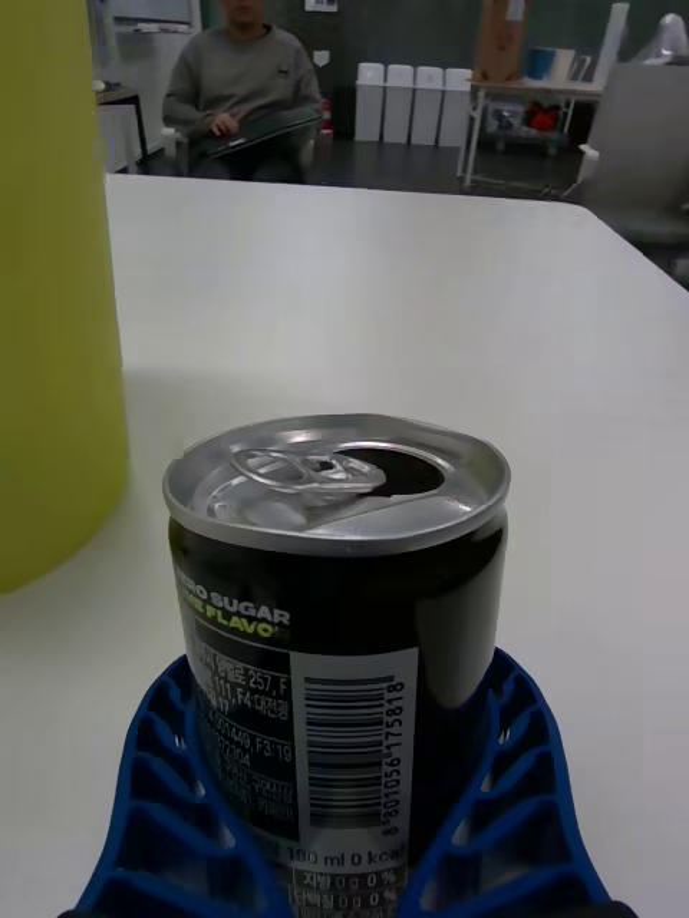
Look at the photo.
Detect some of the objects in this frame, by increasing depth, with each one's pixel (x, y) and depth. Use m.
1. yellow-green cylinder: [63, 453]; 0.211 m
2. black laptop: [269, 126]; 1.928 m
3. gray chair: [177, 147]; 2.065 m
4. gray chair: [635, 175]; 2.183 m
5. cardboard box: [501, 33]; 3.686 m
6. blue container: [540, 60]; 3.936 m
7. white trash bin: [429, 81]; 4.750 m
8. white trash bin: [399, 79]; 4.769 m
9. white trash bin: [371, 76]; 4.786 m
10. white trash bin: [455, 116]; 4.859 m

